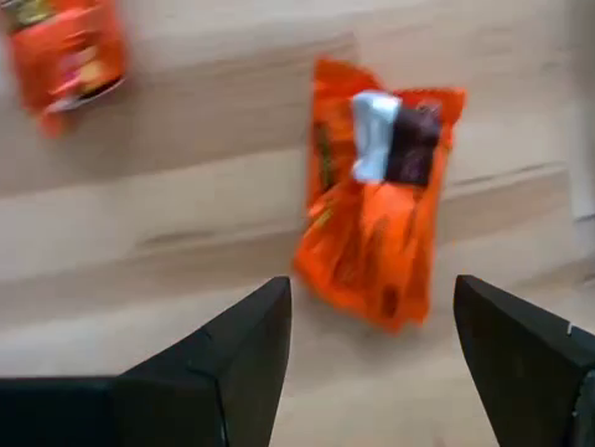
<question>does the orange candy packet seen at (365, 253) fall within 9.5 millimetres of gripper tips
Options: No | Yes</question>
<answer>No</answer>
